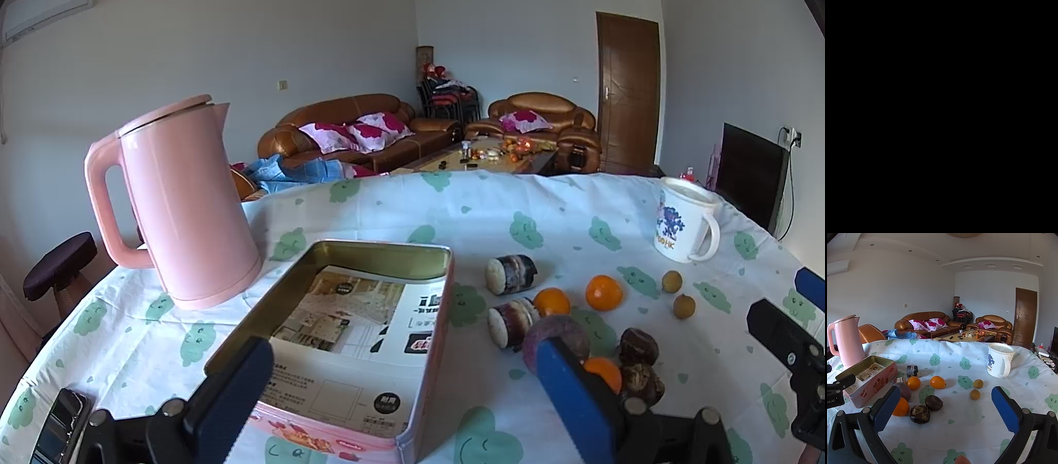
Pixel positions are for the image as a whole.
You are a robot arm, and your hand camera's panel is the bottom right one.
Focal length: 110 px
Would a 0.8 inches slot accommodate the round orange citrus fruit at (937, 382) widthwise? no
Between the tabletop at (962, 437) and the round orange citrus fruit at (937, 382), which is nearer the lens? the tabletop
